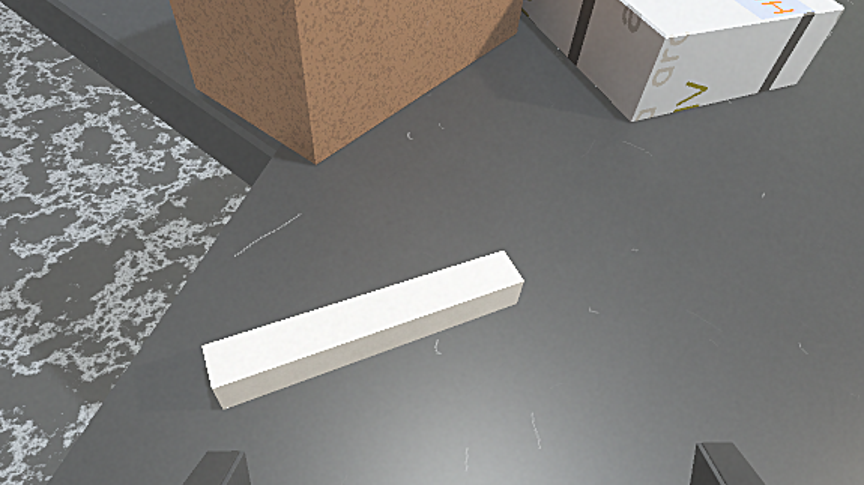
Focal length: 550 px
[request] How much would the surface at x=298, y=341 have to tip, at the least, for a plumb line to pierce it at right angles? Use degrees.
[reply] 0 deg
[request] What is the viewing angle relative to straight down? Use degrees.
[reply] 41 deg
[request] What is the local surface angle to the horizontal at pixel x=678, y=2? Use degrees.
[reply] 0 deg
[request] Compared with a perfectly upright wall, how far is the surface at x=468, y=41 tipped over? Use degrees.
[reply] 0 deg
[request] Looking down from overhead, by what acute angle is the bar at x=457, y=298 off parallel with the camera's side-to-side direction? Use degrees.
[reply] 24 deg
